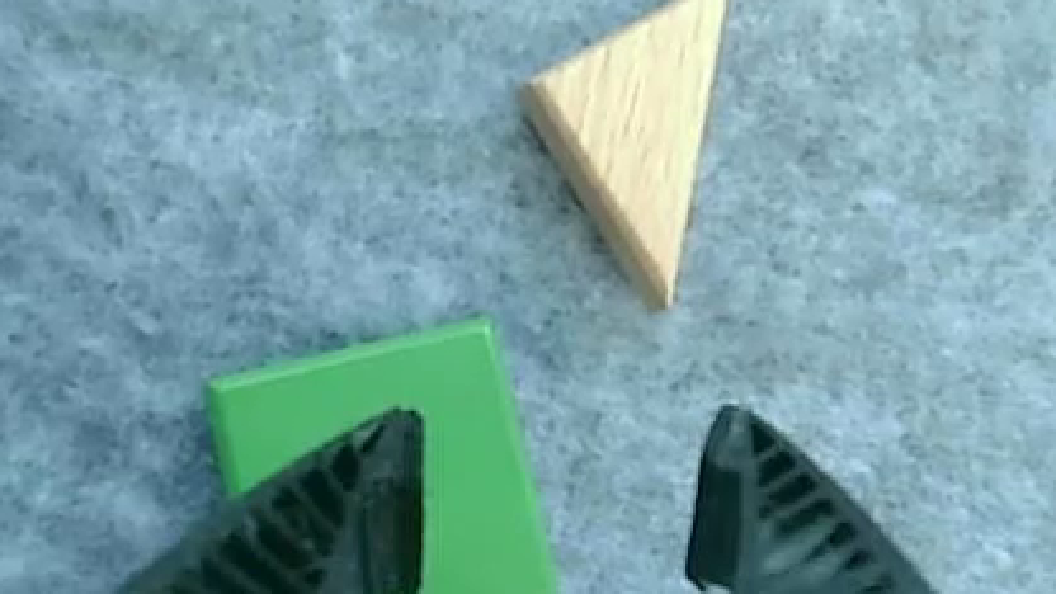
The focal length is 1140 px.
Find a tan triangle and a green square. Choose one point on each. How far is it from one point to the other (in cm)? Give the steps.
Tan triangle: at (620, 112), depth ~ 14.9 cm
Green square: at (491, 569), depth ~ 13.6 cm
Difference in the image plane ~ 5.8 cm
Depth difference = 14.9 - 13.6 = 1.3 cm
Total distance = sqrt(difference in the image plane**2 + depth difference**2) = sqrt(5.8**2 + 1.3**2) = 5.9 cm
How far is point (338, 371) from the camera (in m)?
0.137
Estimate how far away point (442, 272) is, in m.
0.150
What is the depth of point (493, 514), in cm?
13.7
